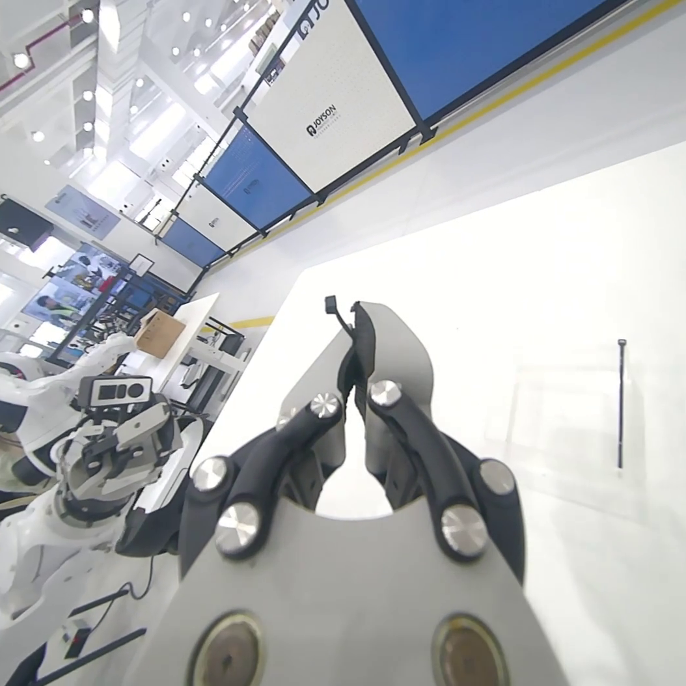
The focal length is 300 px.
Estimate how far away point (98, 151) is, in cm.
432.8
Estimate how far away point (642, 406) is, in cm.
23.0
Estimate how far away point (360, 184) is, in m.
2.65
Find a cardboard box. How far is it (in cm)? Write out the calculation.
Position in the image: (158, 332)
Edge pixels: (147, 353), (168, 315)
Span in pixels = √((168 - 147)² + (353 - 315)²) = 43 px
Physical span ≈ 23.1 cm
Distance = focal length · physical span / span in pixels = 300 · 23.1 / 43 = 161.2 cm
